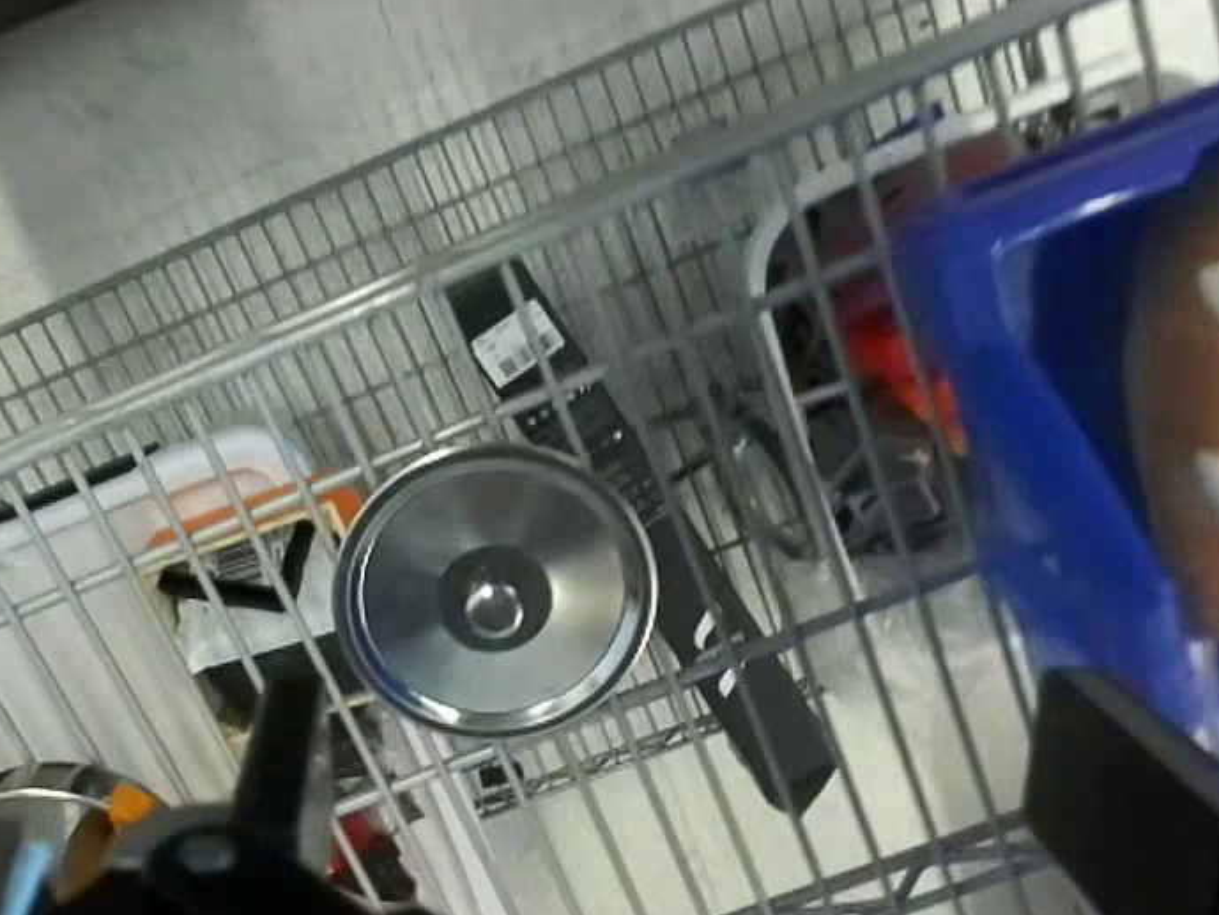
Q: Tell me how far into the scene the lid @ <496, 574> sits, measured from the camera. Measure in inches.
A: 16 inches
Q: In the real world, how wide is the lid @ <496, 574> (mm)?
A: 99 millimeters
